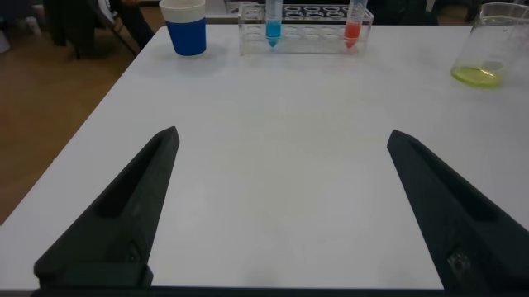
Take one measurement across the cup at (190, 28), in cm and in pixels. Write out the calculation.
Real size ≈ 6.3 cm
Edges: (168, 29), (205, 28)
Size in the image = √((205 - 168)² + (29 - 28)²) = 37 px
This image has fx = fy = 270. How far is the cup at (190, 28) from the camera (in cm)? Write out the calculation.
Distance from the camera = focal length · real size / size in the image = 270 · 6.3 / 37 = 46.0 cm
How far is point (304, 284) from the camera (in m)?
0.210
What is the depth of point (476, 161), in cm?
30.7
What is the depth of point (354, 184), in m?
0.282
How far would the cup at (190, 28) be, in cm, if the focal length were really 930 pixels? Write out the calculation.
Distance from the camera = focal length · real size / size in the image = 930 · 6.3 / 37 = 158.4 cm
